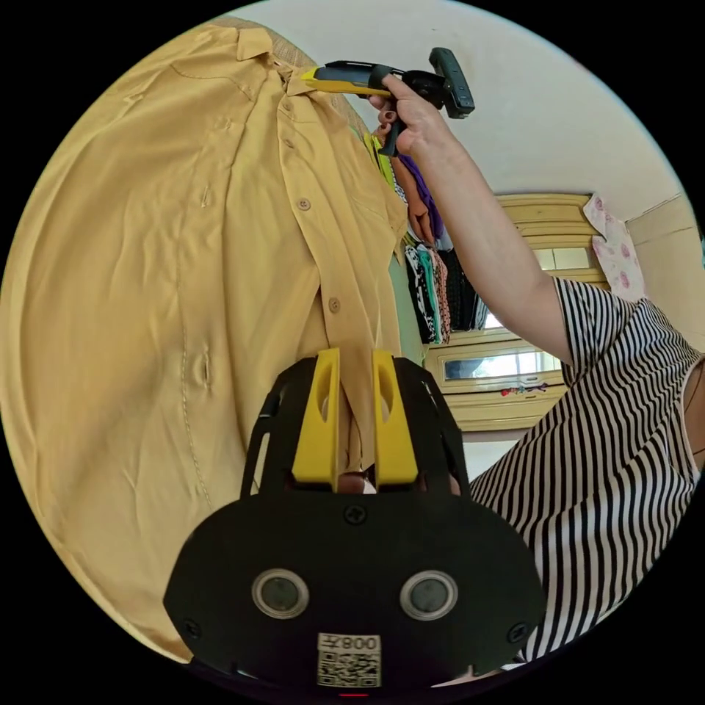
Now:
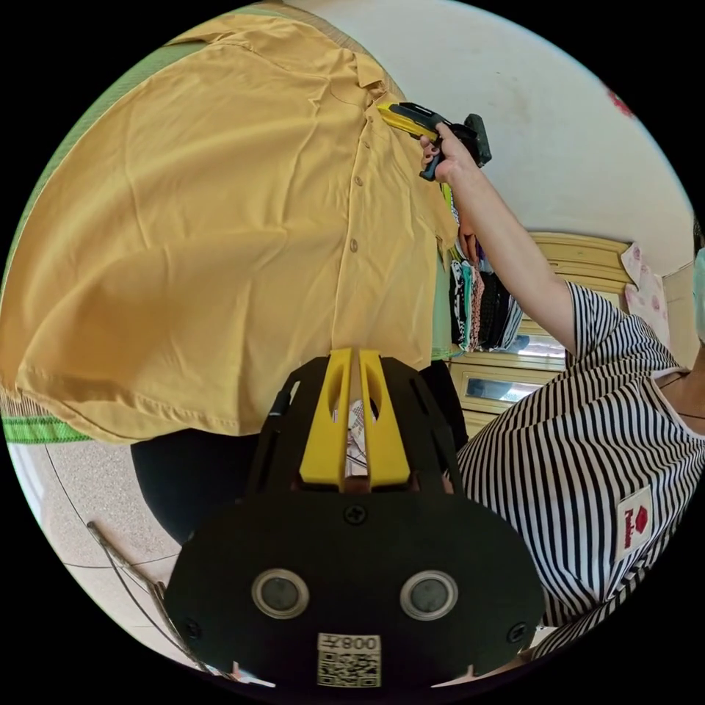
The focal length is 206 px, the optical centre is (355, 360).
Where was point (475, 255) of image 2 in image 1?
[431, 236]
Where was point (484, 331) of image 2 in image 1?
[454, 317]
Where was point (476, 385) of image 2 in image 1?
[454, 368]
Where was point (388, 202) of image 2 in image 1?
[282, 187]
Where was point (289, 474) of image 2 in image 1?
on the gripper
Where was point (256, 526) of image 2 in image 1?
on the gripper
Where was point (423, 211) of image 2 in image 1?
[355, 191]
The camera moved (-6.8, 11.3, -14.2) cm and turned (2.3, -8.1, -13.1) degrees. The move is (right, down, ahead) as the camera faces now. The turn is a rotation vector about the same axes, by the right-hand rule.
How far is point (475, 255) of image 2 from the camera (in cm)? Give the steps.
Match in image 1: (431, 236)
Lens distortion: too large to triangulate
Depth ≈ 76.2 cm
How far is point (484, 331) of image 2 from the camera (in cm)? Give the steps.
Match in image 1: (454, 317)
Lens distortion: too large to triangulate
Depth ≈ 103.5 cm
